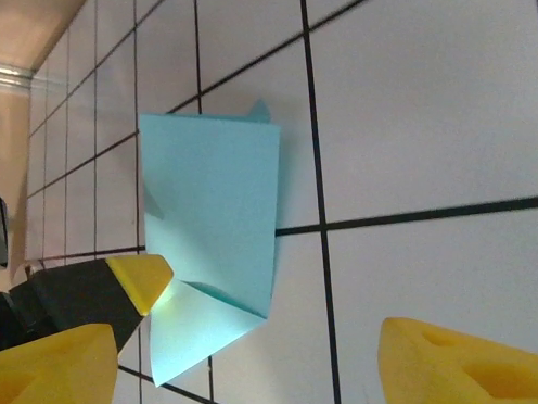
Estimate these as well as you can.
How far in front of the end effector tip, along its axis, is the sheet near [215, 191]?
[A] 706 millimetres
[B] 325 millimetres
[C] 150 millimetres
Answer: C
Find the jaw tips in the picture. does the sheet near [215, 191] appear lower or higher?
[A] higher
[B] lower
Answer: A
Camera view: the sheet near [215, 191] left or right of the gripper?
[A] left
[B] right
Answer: A
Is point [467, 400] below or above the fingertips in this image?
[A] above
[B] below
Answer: B
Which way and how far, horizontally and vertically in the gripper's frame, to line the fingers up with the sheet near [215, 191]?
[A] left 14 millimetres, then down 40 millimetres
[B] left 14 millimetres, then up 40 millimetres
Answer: A
